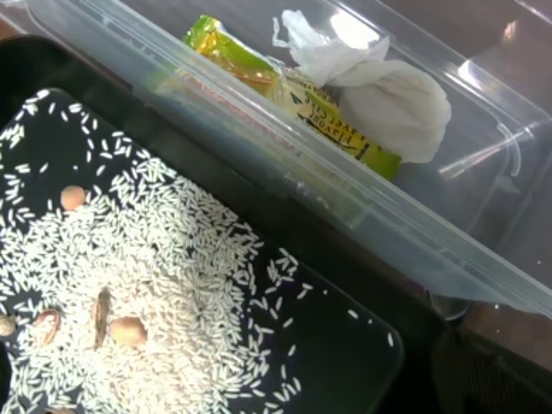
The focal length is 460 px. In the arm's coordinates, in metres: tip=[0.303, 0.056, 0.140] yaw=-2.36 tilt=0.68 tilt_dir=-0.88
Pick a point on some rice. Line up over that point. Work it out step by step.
Rice: pixel (144, 306)
Going straight down, the gripper lands at: (193, 321)
Offset right in the picture ~ -0.025 m
Offset up in the picture ~ 0.007 m
Picture right, in the arm's axes = (cos(yaw), sin(yaw)) = (cos(-2.36), sin(-2.36)) = (-0.710, -0.704)
Picture up, in the arm's axes = (-sin(yaw), cos(yaw)) = (0.704, -0.710)
Move = offset right * picture right + offset up * picture up = -0.025 * (-0.710, -0.704) + 0.007 * (0.704, -0.710) = (0.023, 0.013) m
Target = tip + move = (0.303, 0.056) + (0.023, 0.013) = (0.326, 0.069) m
Length of the move = sqrt(0.023**2 + 0.013**2) = 0.026 m
Lined up before the move (within 0.02 m)? 0.026 >= 0.02, so no
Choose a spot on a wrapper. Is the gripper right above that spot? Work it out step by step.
Wrapper: pixel (285, 85)
Going straight down, the gripper lands at: (193, 321)
Offset right in the picture ~ 0.045 m
Offset up in the picture ~ 0.123 m
Picture right, in the arm's axes = (cos(yaw), sin(yaw)) = (cos(-2.36), sin(-2.36)) = (-0.710, -0.704)
Picture up, in the arm's axes = (-sin(yaw), cos(yaw)) = (0.704, -0.710)
Move = offset right * picture right + offset up * picture up = 0.045 * (-0.710, -0.704) + 0.123 * (0.704, -0.710) = (0.055, -0.119) m
Target = tip + move = (0.303, 0.056) + (0.055, -0.119) = (0.358, -0.063) m
Length of the move = sqrt(0.055**2 + (-0.119)**2) = 0.131 m
Lined up (within 0.02 m)? 0.131 >= 0.02, so no
